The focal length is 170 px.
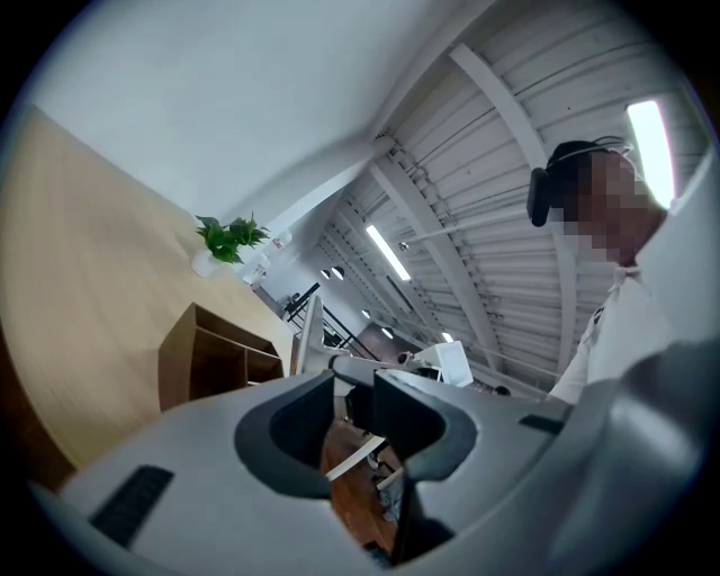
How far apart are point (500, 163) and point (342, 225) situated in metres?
3.406

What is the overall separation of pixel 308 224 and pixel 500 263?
335.6 cm

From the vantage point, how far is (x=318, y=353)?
6.95 inches

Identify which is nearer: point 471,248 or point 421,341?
point 471,248

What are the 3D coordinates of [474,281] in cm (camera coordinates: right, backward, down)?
(179.0, -237.5, -8.2)

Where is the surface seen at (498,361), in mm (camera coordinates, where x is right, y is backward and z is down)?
(3014, -2913, 1621)

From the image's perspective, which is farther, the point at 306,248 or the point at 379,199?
the point at 306,248

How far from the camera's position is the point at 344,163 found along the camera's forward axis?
4.771 ft

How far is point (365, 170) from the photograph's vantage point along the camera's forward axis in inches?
75.64

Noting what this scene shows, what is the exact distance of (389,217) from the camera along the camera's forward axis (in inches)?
112.90

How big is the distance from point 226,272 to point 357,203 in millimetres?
3061

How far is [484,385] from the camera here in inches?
124.13

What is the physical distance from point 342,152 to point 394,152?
2.500 ft

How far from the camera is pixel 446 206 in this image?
6.112 feet

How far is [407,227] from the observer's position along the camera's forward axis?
8.913 feet

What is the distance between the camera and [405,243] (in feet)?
7.447

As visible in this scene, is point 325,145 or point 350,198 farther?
point 350,198

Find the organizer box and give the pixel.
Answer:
(203, 360)
